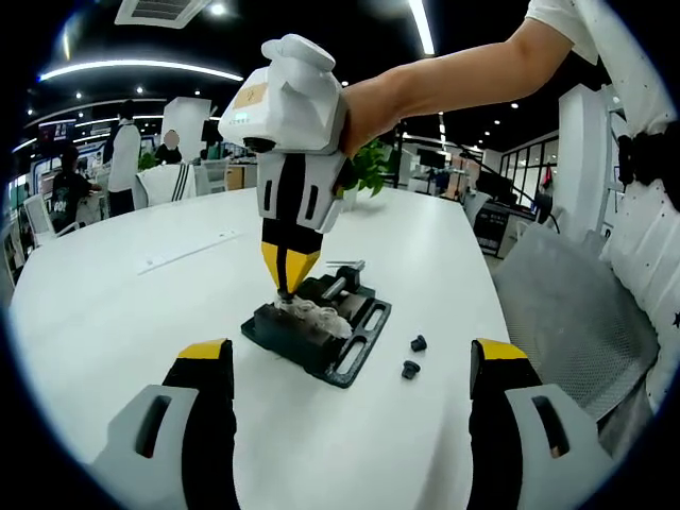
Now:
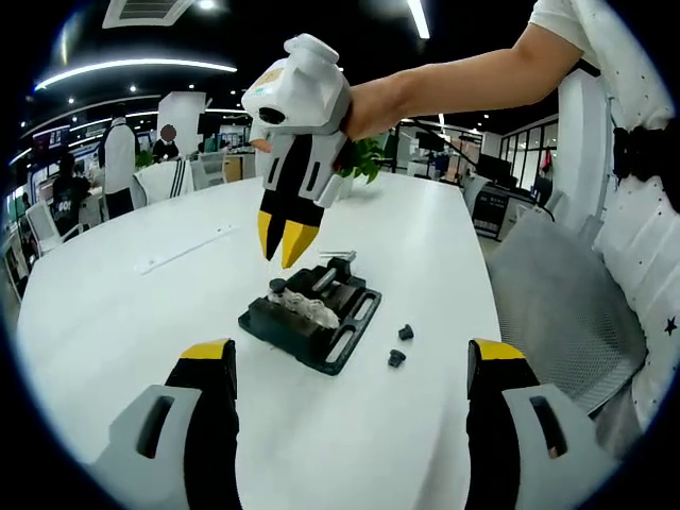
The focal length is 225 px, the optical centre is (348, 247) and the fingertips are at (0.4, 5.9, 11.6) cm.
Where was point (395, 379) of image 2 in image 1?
[409, 391]
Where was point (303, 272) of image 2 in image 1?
[310, 281]
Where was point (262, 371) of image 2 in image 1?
[268, 380]
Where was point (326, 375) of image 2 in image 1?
[337, 387]
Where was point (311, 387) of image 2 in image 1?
[320, 398]
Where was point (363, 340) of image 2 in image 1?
[374, 351]
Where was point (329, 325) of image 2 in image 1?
[341, 335]
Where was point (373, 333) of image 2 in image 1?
[383, 344]
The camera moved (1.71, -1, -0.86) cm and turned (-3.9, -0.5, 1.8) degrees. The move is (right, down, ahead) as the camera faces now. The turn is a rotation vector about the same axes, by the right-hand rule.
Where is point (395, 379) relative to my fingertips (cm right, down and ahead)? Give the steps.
In image 1: (409, 391)
Lens distortion: too large to triangulate
Depth ≈ 20.5 cm
Right of the camera ≈ 5.0 cm
Down from the camera ≈ 13.9 cm
Offset = (right, down, depth) - fingertips = (5.0, 13.9, 20.5) - (0.4, 5.9, 11.6) = (4.6, 8.0, 8.9) cm
Between the fingers? no
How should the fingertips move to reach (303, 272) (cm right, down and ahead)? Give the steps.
In image 1: (310, 281)
Lens distortion: too large to triangulate
Depth ≈ 32.7 cm
Right of the camera ≈ -6.7 cm
Down from the camera ≈ 3.6 cm
Offset = (right, down, depth) - fingertips = (-6.7, 3.6, 32.7) - (0.4, 5.9, 11.6) = (-7.1, -2.3, 21.1) cm
Between the fingers? no
